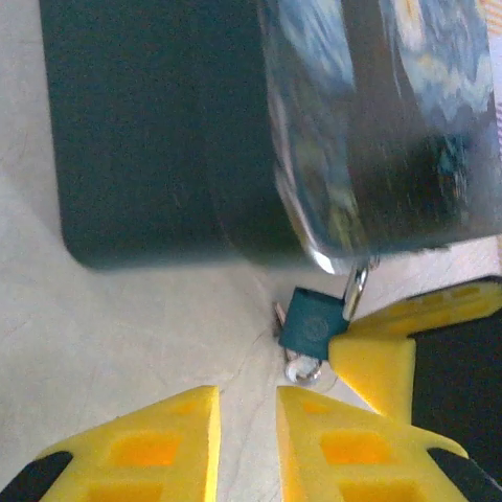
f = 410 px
<question>In the gripper frame, how far must I translate up or down so I'm aligned with the painted lid at (377,126) (inches)?</question>
<answer>Up 2.3in.</answer>
<question>How deep is the painted lid at (377,126) relative to the fingertips, in the gripper's pointing direction (inches)?</question>
<answer>Approx. 0.7in.</answer>
<question>Does the direction the gripper faces take it within 2in of the small teal padlock at (311,318)? (Y/N)</question>
<answer>Y.</answer>
<question>How far forward must the end effector still travel before its fingertips draw even with the small teal padlock at (311,318) (inches)?</question>
<answer>Approx. 2.6in.</answer>
